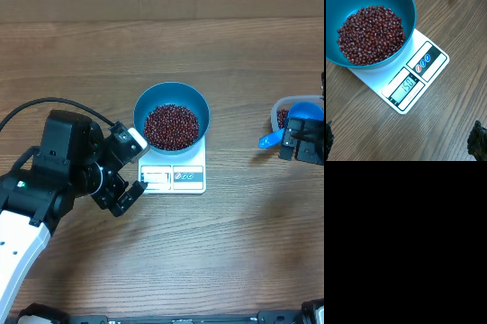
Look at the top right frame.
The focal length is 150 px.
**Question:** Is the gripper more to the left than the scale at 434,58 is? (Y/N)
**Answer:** Y

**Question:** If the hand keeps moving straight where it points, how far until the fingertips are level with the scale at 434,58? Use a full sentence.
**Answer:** Along where the gripper points, the separation between its tips and the scale at 434,58 is 211 millimetres.

